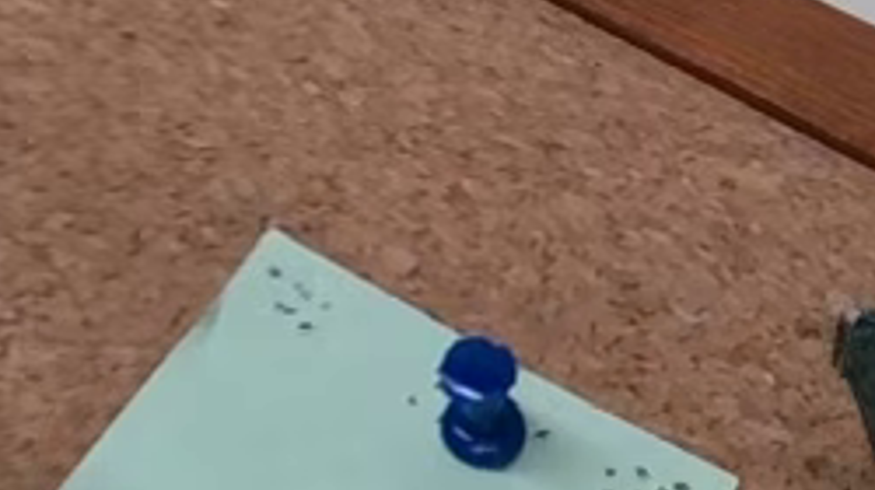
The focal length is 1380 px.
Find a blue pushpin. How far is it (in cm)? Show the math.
Pixel: (484, 428)
Endpoints: (478, 336), (486, 465)
Span in pixels = sqrt((486 - 478)^2 + (465 - 336)^2) = 129 px
Physical span: about 1.2 cm
Depth = focal length * physical span / span in pixels = 1380 * 1.2 / 129 = 12.8 cm
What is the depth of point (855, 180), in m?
0.143
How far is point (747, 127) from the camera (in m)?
0.148
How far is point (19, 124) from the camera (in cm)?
15.0
